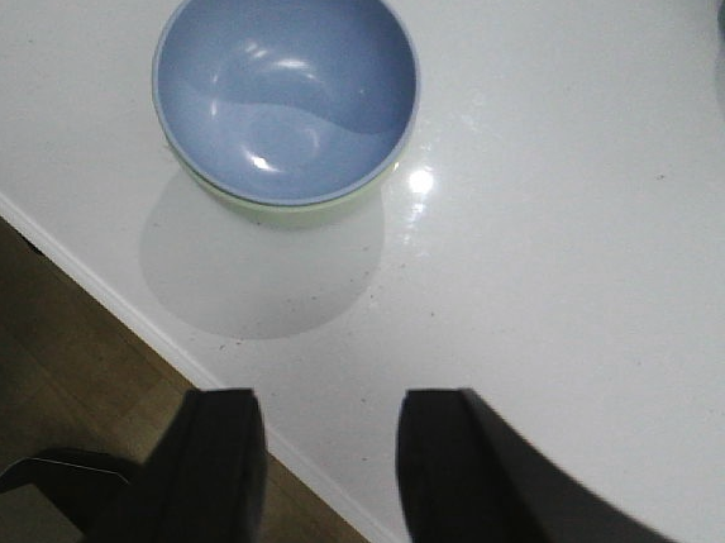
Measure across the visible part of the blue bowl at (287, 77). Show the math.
Physical size ≈ 13.1 cm
Edge pixels: (153, 93), (416, 93)
Apparent size = 416 - 153 = 263 px
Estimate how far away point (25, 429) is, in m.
1.075
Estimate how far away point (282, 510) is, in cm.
100.2
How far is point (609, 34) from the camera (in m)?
0.422
